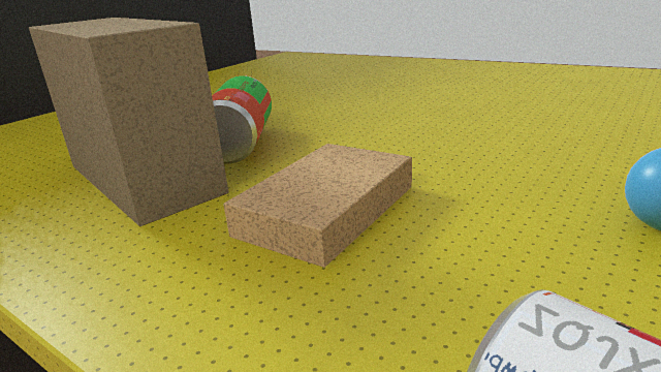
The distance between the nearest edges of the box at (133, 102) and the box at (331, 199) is 5.5 cm.
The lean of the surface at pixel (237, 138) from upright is 0 degrees.
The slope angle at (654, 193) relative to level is 79 degrees.
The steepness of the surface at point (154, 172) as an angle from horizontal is 90 degrees.
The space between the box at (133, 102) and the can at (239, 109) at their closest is 1.2 cm.
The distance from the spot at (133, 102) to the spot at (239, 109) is 12.7 cm.
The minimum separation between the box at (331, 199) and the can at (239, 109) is 7.8 cm.
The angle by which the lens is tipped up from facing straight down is 65 degrees.
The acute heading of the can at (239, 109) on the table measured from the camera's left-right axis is 89 degrees.
